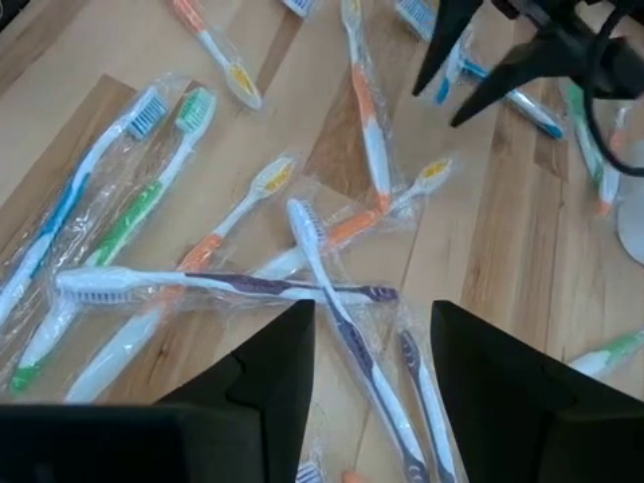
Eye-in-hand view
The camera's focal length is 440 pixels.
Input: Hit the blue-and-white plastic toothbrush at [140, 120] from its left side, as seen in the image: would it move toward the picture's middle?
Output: yes
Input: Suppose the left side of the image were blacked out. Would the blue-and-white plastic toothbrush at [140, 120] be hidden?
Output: yes
